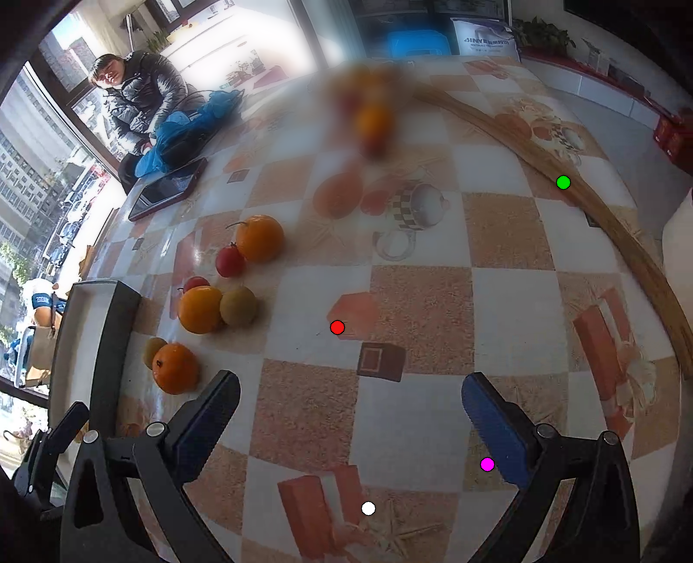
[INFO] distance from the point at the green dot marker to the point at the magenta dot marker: 20.7 centimeters
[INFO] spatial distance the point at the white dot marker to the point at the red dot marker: 10.9 centimeters
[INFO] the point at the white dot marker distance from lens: 11.2 centimeters
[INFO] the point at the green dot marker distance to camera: 14.6 centimeters
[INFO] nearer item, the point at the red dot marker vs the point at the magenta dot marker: the point at the magenta dot marker
